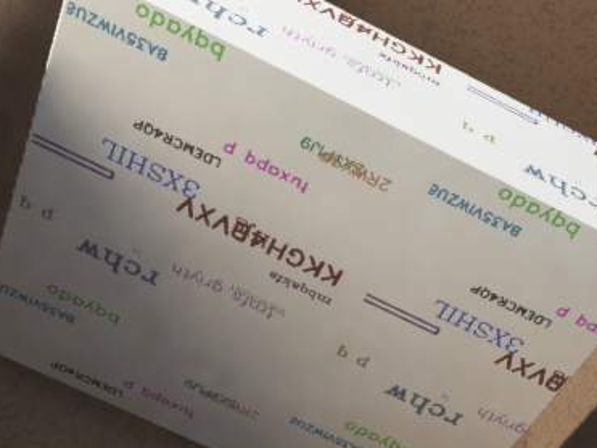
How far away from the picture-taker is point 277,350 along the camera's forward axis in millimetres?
346

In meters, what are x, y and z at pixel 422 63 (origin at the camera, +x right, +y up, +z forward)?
(0.045, 0.058, 0.321)

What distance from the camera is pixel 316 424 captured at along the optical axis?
0.364 metres

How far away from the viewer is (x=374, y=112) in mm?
282

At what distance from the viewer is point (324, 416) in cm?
36.0

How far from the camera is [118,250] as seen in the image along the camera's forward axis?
0.338 meters

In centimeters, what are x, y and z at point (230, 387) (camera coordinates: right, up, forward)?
(-2.6, -6.5, 36.3)

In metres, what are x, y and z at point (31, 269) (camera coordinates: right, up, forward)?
(-0.099, -0.017, 0.354)

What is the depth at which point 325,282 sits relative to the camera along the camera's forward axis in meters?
0.322

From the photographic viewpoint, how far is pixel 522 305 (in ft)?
1.002

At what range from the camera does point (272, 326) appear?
1.115 ft

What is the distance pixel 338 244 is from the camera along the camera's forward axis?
311 mm
